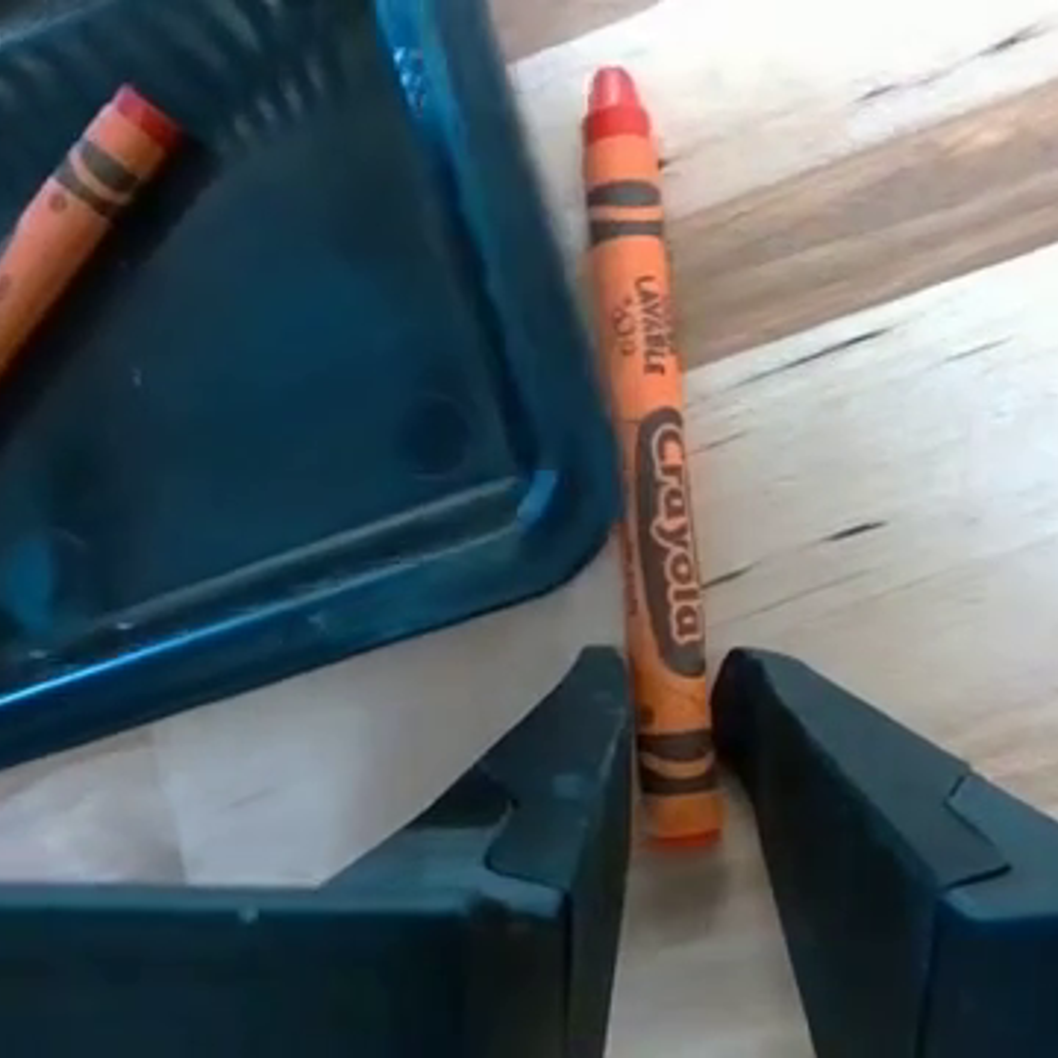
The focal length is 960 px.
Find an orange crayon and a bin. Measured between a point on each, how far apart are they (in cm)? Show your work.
Orange crayon: at (648, 442), depth ≈ 10.1 cm
Bin: at (260, 383), depth ≈ 11.1 cm
Offset across the image ≈ 4.6 cm
Depth offset = 11.1 - 10.1 = 1.0 cm
Distance = sqrt(offset across the image^2 + depth offset^2) = sqrt(4.6^2 + 1.0^2) = 4.7 cm
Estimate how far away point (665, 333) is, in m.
0.102
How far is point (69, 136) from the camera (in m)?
0.115
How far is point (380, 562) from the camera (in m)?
0.108
